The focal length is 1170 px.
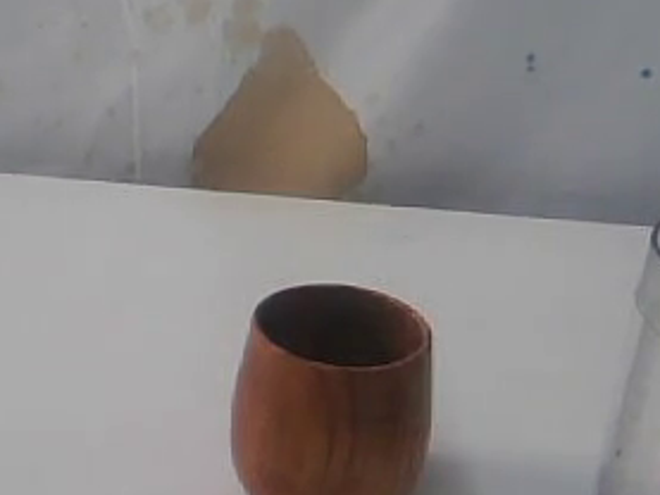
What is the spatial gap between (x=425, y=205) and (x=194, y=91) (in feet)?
0.562

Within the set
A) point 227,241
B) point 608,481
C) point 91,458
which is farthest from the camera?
point 227,241

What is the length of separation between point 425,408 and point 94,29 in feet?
1.332

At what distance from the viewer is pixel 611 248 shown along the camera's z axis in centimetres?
73.7

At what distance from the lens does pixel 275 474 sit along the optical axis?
415 millimetres

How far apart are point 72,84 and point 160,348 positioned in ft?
0.861

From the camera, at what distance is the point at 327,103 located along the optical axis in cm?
75.4

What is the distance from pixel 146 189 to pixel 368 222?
143 millimetres

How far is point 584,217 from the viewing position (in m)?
0.795

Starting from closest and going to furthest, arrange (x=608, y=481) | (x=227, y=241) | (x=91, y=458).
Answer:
(x=608, y=481), (x=91, y=458), (x=227, y=241)

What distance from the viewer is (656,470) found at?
0.324 meters

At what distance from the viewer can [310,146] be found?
2.510 ft

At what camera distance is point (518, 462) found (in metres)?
0.496

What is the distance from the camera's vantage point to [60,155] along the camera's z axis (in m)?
0.768

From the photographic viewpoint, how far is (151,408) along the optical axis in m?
0.503

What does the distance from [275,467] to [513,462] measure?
127 mm

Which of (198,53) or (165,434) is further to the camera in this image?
(198,53)

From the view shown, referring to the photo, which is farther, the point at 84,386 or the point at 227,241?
the point at 227,241

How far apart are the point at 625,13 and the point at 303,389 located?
1.421 feet

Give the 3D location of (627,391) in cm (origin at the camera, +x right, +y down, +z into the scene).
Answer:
(8.3, 4.1, 33.6)

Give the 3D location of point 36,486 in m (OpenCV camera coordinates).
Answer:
(-0.112, 0.092, 0.441)

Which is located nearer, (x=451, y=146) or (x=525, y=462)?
(x=525, y=462)

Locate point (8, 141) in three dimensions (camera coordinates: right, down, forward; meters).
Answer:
(-0.212, -0.070, 0.764)
